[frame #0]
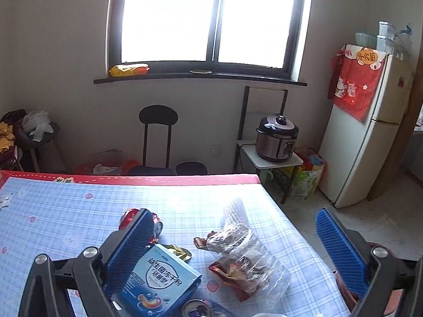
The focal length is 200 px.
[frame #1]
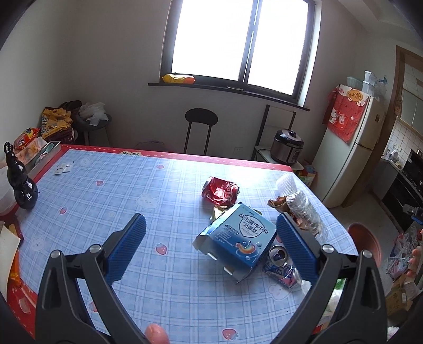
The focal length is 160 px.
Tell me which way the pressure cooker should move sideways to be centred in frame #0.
Left.

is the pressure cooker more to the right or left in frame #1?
Right.

